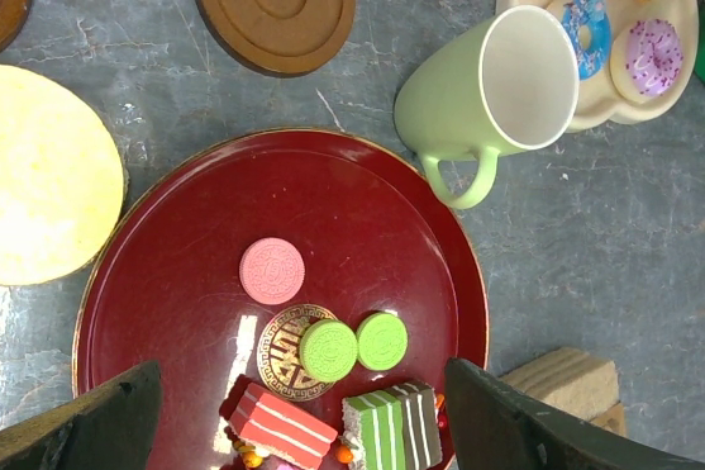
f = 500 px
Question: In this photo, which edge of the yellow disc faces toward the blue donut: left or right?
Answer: right

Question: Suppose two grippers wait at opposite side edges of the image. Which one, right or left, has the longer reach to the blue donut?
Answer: left

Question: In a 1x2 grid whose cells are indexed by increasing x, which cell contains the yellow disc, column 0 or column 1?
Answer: column 0

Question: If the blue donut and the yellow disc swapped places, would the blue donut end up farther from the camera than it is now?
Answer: no

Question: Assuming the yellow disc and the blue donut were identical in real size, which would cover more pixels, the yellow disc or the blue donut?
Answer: the yellow disc

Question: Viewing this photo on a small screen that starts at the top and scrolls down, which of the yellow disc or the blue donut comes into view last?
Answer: the yellow disc

